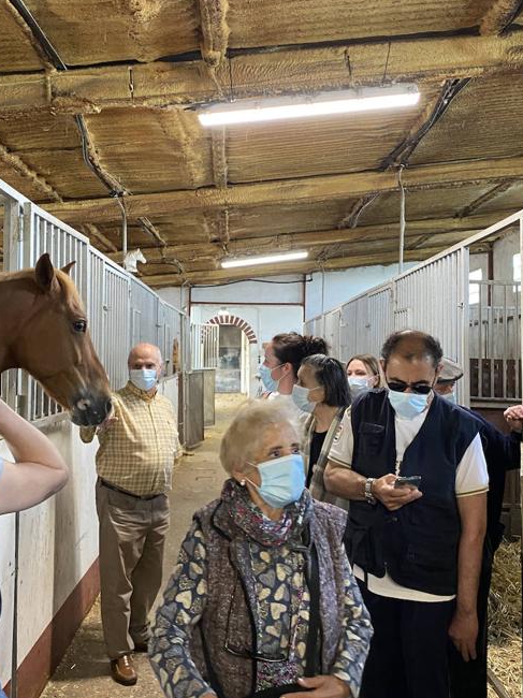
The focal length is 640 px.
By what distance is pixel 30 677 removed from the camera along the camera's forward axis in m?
2.74

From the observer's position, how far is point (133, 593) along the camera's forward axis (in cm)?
336

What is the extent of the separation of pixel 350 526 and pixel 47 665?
5.62 ft

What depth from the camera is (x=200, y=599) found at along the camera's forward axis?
56.4 inches

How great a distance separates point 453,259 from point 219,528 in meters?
3.06

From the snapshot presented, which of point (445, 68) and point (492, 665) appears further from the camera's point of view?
point (445, 68)

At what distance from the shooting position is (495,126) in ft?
18.4

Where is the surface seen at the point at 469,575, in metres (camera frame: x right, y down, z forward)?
(0.66, 0.71, 2.08)

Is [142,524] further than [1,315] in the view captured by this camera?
Yes

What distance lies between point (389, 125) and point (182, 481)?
463 cm

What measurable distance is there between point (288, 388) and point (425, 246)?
33.0 ft

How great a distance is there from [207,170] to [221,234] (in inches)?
139

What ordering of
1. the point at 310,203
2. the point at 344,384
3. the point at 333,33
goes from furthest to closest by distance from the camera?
the point at 310,203 → the point at 333,33 → the point at 344,384

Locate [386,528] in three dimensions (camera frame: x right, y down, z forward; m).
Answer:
(0.40, 0.58, 2.13)

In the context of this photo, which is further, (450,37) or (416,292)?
(416,292)

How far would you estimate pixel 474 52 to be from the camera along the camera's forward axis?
3.68 m

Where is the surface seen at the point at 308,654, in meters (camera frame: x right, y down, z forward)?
(0.10, 0.65, 1.41)

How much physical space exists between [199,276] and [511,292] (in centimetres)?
652

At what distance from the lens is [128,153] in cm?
524

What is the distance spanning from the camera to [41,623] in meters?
2.90

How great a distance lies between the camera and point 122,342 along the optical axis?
5062 millimetres

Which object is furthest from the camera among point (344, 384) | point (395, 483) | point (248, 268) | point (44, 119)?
point (248, 268)

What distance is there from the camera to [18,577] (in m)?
2.57
